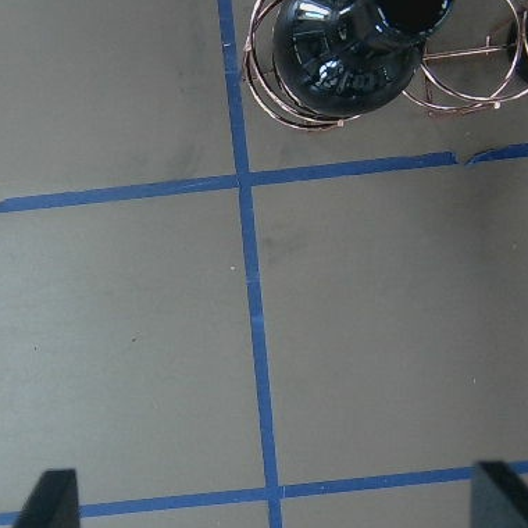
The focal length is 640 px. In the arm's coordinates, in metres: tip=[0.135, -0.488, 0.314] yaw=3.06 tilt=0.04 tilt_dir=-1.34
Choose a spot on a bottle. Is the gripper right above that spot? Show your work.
Bottle: at (353, 64)
Spot straight below the gripper: (246, 298)
Error right in the picture ≈ 0.048 m
Error up in the picture ≈ 0.130 m
Picture right, in the arm's axes = (cos(yaw), sin(yaw)) = (cos(3.06), sin(3.06)) = (-0.997, 0.082)
Picture up, in the arm's axes = (-sin(yaw), cos(yaw)) = (-0.082, -0.997)
Move = error right × picture right + error up × picture up = 0.048 × (-0.997, 0.082) + 0.130 × (-0.082, -0.997) = (-0.059, -0.126) m
Goal = tip + move = (0.135, -0.488) + (-0.059, -0.126) = (0.076, -0.614) m
Length of the move = √((-0.059)² + (-0.126)²) = 0.139 m
Lined up (within 0.02 m)? 0.139 ≥ 0.02, so no
